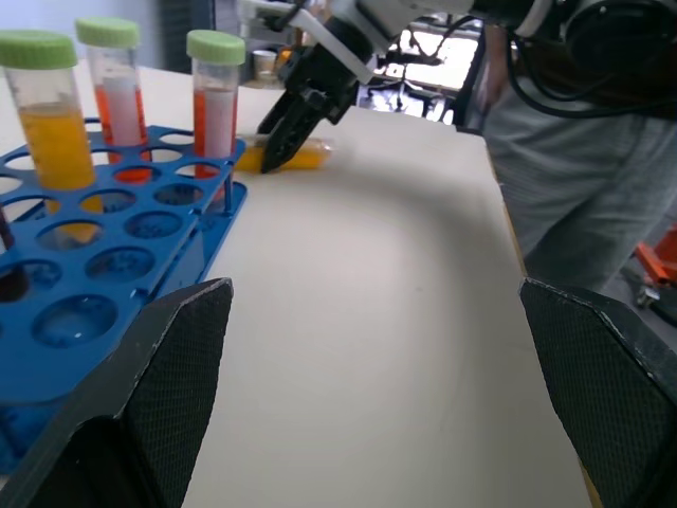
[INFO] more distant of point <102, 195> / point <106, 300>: point <102, 195>
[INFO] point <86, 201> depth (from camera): 9 inches
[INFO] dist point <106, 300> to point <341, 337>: 5 inches
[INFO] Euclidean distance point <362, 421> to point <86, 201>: 8 inches
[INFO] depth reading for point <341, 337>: 9 inches
